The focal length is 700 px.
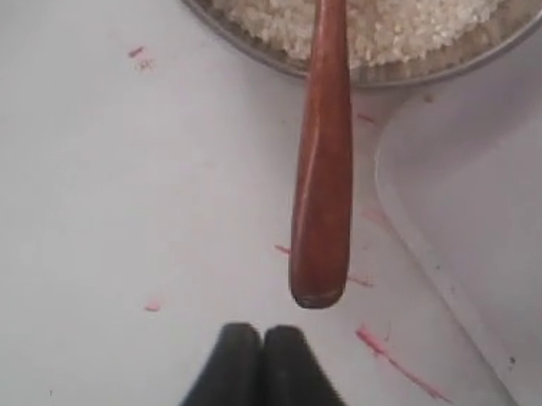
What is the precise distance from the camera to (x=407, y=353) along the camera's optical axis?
275mm

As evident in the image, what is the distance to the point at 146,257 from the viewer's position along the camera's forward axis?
0.878 feet

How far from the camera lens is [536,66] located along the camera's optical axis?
10.99 inches

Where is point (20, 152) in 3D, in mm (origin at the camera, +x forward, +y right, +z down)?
(265, -94, -19)

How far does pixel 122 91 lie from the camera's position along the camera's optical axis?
0.878 feet

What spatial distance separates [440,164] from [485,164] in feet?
0.057

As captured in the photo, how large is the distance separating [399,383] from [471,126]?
103 mm

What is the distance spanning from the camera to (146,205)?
0.268 meters

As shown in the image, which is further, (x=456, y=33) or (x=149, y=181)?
(x=149, y=181)

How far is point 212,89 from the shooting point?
270mm

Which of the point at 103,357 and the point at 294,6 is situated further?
the point at 103,357

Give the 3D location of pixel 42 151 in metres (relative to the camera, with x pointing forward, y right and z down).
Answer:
(0.265, -0.086, -0.019)

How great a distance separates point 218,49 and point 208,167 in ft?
0.147

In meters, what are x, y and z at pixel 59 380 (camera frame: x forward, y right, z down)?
(0.265, -0.080, 0.067)

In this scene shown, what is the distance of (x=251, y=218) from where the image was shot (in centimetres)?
27.1

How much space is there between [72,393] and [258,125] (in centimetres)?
12.4

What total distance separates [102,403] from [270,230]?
3.60 inches

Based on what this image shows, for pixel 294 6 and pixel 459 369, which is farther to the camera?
pixel 459 369

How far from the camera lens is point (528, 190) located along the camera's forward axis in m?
0.279

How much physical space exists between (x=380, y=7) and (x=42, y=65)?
127mm

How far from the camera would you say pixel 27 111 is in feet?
0.870
